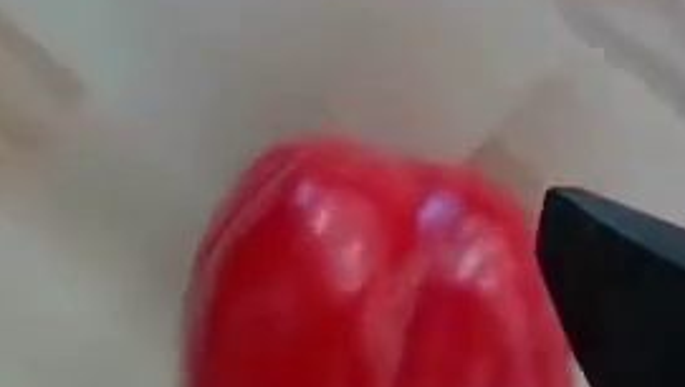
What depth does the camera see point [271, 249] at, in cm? Point [271, 249] sits about 14.1 cm away.
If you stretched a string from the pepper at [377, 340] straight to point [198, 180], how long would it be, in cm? That's roughly 8.1 cm.
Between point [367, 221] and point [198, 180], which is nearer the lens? It's point [367, 221].
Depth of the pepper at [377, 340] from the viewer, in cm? The pepper at [377, 340] sits about 14.1 cm away.
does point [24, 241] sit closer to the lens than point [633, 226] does no
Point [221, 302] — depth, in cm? Roughly 14.2 cm.
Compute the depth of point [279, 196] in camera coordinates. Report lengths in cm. Somewhere near 14.6 cm.
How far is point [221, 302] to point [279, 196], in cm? Just about 2.1 cm.
